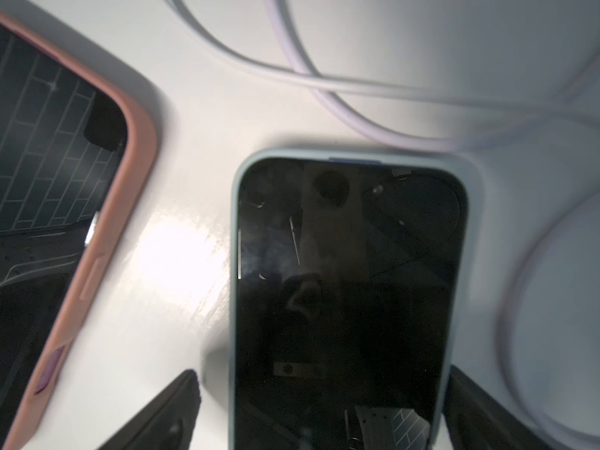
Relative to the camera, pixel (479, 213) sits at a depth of 0.08 metres.
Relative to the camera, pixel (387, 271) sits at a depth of 0.08 metres.
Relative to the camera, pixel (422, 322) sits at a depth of 0.08 metres.
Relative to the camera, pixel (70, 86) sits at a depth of 0.08 metres.
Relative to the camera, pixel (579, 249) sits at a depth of 0.08 metres.
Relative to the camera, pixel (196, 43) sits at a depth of 0.08 metres.
